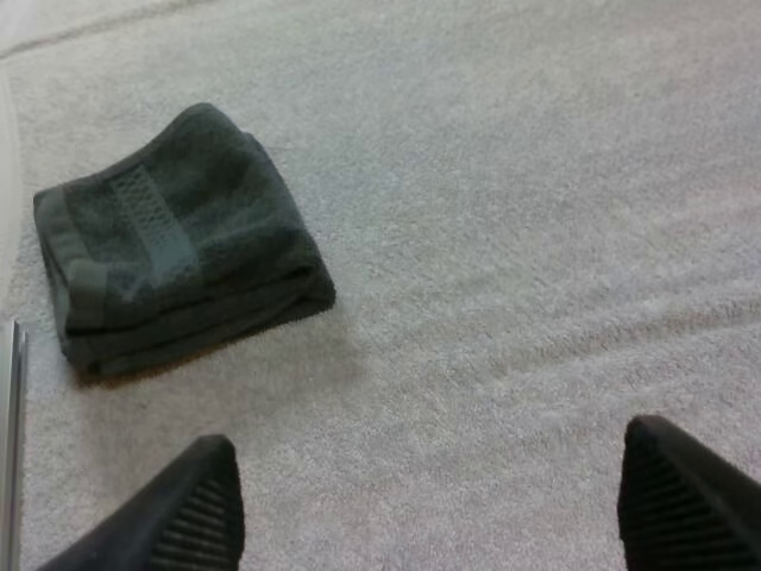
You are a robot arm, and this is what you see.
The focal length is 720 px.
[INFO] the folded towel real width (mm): 151
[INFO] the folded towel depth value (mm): 419
